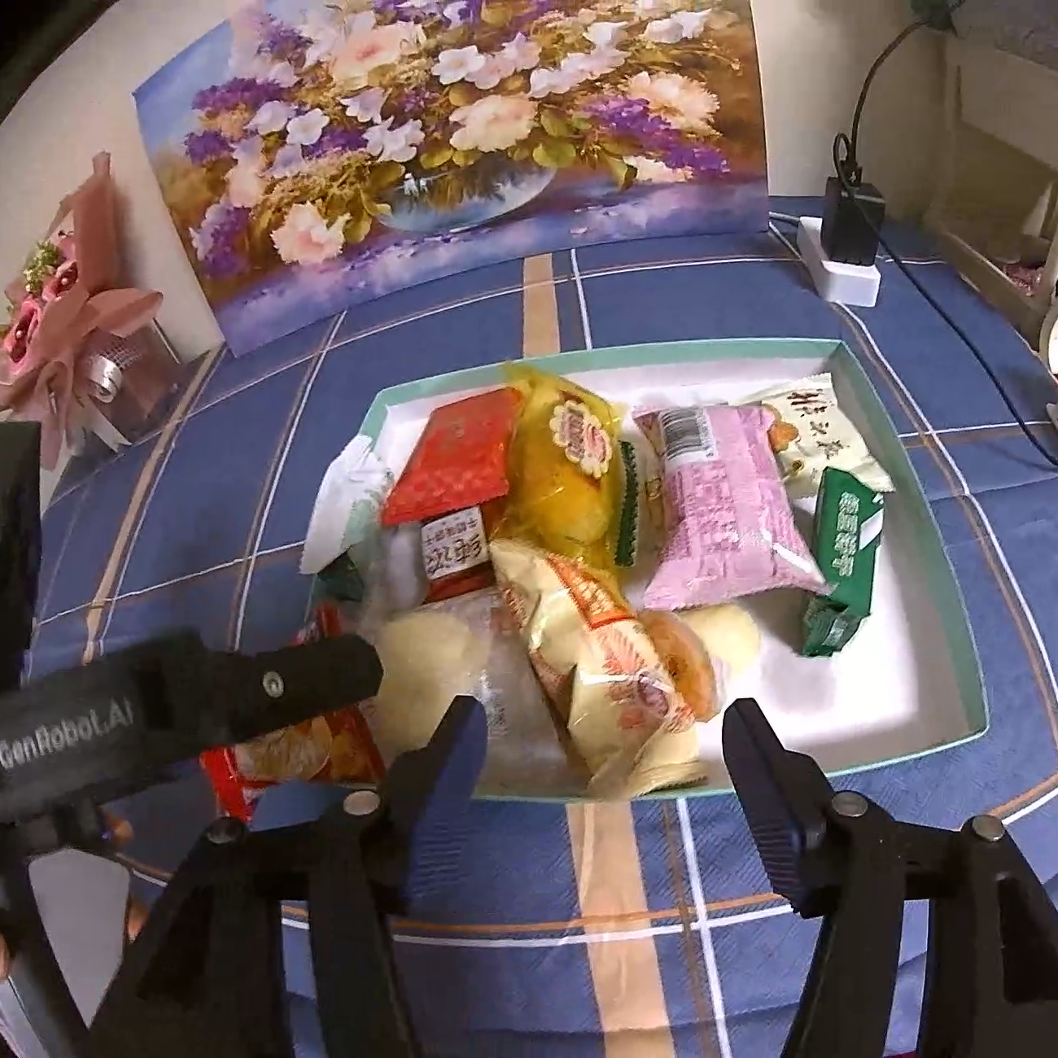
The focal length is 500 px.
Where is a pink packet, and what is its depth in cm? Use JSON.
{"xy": [733, 538], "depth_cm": 15.9}
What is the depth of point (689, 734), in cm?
16.6
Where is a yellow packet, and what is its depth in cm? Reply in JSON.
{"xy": [566, 461], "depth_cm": 20.0}
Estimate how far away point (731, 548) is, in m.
0.159
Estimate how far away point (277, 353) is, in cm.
40.3
